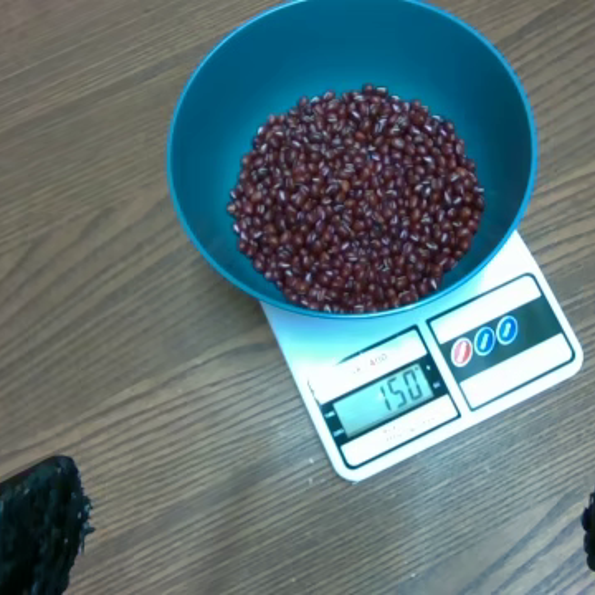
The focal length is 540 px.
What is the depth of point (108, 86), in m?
0.379
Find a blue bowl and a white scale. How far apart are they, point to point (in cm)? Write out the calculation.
Blue bowl: at (314, 47), depth ≈ 28.7 cm
White scale: at (409, 374), depth ≈ 29.5 cm
Gap across the image ≈ 18.4 cm
Depth gap = 29.5 − 28.7 = 0.8 cm
Distance = √(gap across the image² + depth gap²) = √(18.4² + 0.8²) = 18.4 cm
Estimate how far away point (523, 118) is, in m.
0.244
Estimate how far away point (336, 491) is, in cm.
29.6
